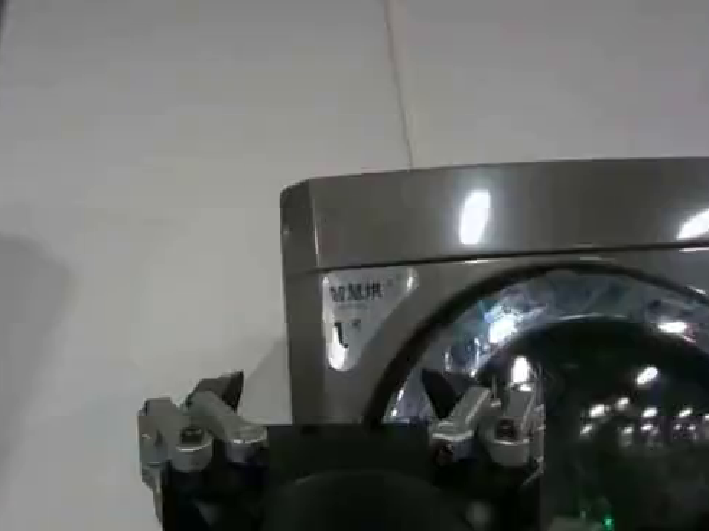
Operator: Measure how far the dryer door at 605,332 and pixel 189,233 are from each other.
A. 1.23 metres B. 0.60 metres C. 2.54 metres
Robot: A
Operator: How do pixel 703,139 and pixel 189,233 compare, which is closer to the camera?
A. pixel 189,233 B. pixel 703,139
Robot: A
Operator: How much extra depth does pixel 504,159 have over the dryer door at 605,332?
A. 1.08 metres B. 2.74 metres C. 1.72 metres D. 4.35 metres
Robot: A
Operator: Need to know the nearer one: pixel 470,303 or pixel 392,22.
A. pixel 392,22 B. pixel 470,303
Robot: B
